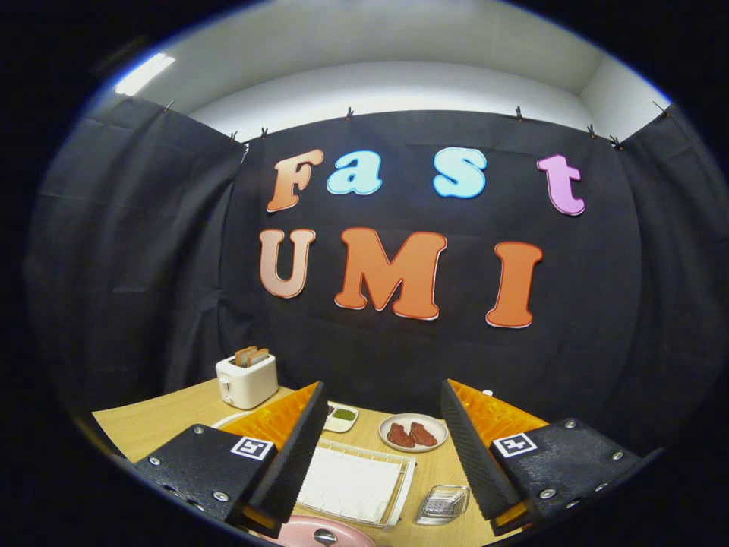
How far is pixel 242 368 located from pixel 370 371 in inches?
16.31

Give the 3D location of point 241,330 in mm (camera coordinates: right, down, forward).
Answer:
(-556, 285, 990)

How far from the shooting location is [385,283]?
0.78 m

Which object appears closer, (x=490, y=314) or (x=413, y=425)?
(x=413, y=425)

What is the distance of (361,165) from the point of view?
86.6 cm

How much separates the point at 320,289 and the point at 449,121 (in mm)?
906

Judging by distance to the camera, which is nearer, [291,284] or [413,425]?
[413,425]

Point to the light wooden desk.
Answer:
(140,425)

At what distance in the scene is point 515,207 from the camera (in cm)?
66.1

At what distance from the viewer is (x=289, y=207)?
3.132ft

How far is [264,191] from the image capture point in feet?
3.35

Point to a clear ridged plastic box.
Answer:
(442, 505)

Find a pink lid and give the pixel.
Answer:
[323,534]

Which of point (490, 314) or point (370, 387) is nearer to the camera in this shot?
point (490, 314)

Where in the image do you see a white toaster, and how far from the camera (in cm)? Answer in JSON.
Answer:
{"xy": [246, 381], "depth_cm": 56.0}

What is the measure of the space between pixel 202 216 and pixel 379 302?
2.980ft

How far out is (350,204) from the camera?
0.86m

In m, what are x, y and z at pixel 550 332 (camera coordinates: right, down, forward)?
(0.562, 0.201, 0.584)

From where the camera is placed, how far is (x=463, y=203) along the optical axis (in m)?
0.72

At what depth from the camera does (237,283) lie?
1.00 metres

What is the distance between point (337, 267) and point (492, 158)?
0.71m
